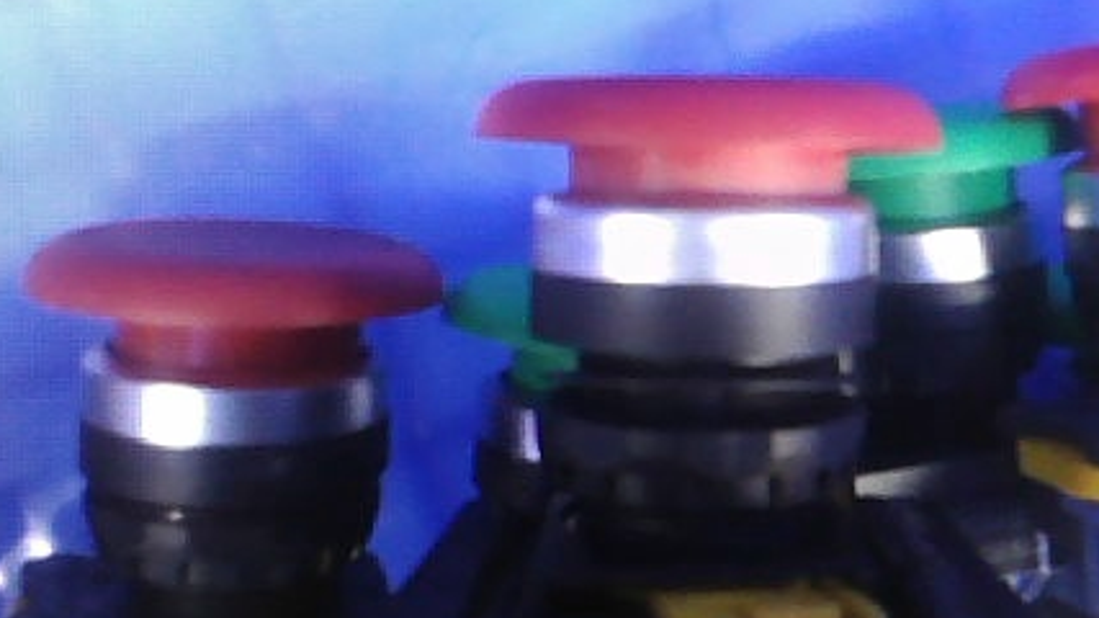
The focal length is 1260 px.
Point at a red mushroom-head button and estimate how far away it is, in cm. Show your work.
Position in the image: (675, 137)
Edges: (485, 136), (943, 136)
Span in pixels = 943 − 485 = 458 px
Physical span ≈ 3.7 cm
Depth = focal length × physical span ÷ span in pixels = 1260 × 3.7 ÷ 458 = 10.2 cm
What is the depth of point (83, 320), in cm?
14.0
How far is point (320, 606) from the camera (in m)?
0.125
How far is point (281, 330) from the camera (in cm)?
11.5
